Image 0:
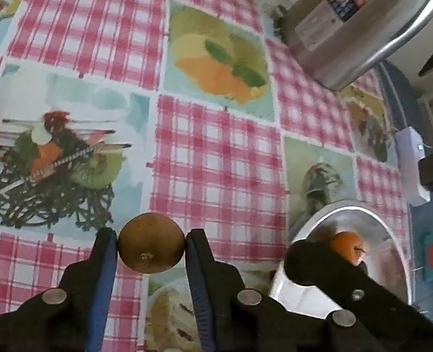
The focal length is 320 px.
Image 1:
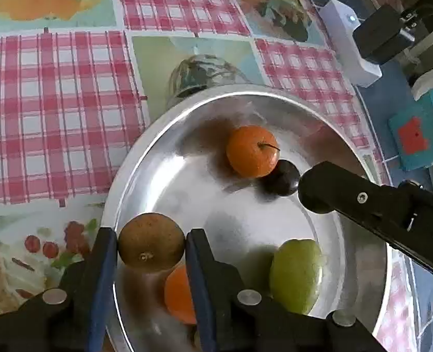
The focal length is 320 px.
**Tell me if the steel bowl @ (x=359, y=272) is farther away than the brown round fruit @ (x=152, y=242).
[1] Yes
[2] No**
1

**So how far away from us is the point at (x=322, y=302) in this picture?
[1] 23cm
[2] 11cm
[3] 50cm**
1

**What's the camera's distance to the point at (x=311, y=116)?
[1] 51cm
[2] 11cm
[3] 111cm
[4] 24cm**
4

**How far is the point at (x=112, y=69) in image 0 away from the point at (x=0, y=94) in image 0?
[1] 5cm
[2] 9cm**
2

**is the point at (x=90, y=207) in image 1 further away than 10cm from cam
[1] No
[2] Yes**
2

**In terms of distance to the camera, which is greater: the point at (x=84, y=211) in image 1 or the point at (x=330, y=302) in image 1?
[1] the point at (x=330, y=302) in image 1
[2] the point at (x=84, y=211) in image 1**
1

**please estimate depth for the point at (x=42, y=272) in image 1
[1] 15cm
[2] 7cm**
1

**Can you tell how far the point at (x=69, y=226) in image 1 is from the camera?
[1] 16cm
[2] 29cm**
1

